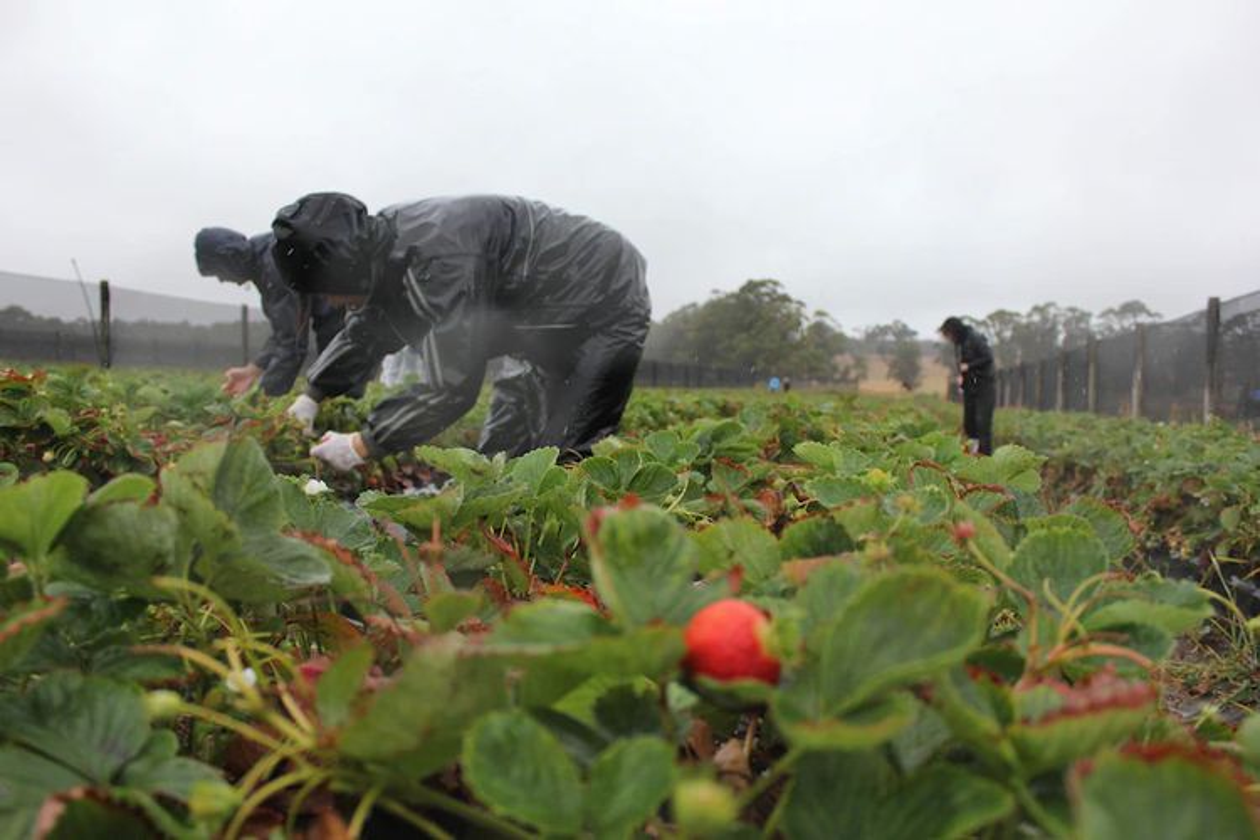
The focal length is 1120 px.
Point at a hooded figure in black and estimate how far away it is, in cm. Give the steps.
Pixel: (471, 318)
Endpoints: (283, 274), (642, 348)
Size in the image = sqrt((642 - 283)**2 + (348 - 274)**2) = 367 px
True size ~ 92.0 cm
Depth = focal length * true size / size in the image = 1120 * 92.0 / 367 = 280.8 cm
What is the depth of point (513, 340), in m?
3.002
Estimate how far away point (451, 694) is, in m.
0.883
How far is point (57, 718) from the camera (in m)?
0.929
